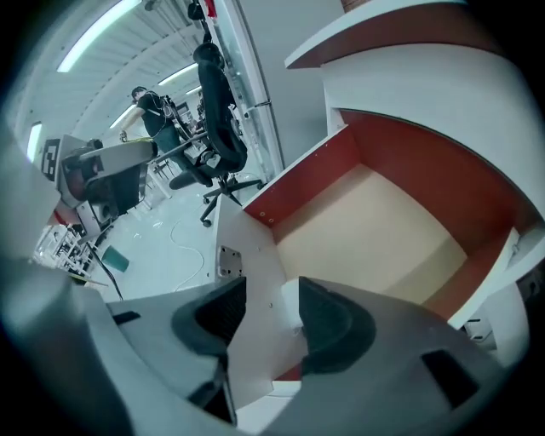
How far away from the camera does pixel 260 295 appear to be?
155mm

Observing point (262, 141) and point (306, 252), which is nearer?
point (306, 252)

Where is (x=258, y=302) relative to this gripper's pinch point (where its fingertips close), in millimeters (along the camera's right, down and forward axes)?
(-8, 55, 38)

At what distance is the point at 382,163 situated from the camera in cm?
18.3

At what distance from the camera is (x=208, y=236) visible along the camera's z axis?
3.196 feet

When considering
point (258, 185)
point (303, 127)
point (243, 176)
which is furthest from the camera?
point (243, 176)

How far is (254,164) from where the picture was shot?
1.524m

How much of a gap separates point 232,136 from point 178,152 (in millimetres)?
352

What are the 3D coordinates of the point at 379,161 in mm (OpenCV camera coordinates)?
(205, -105, 189)

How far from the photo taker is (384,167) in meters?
0.184

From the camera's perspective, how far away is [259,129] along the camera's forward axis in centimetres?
57.0

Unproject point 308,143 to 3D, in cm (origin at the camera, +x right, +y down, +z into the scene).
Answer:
(19.0, -36.9, 58.1)

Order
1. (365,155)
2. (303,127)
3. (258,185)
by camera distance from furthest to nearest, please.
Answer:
(258,185) → (303,127) → (365,155)

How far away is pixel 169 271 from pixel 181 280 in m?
0.198

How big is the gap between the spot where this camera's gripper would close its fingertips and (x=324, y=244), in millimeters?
159

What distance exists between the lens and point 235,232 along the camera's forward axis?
0.202m

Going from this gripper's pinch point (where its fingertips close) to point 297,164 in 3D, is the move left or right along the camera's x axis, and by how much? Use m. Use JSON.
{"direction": "right", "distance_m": 0.057}

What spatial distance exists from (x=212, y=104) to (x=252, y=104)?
9.92 inches

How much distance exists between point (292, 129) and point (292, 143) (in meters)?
0.064

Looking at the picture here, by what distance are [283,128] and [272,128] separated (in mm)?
51

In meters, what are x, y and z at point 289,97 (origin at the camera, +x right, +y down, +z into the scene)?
(0.080, -0.499, 0.420)

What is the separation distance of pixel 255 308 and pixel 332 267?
0.139 meters

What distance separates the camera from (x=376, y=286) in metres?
0.139

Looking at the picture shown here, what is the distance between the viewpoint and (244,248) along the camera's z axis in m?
0.197

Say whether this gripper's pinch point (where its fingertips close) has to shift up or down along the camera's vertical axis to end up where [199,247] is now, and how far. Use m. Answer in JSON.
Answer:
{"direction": "down", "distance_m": 0.186}

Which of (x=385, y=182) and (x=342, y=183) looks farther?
(x=342, y=183)
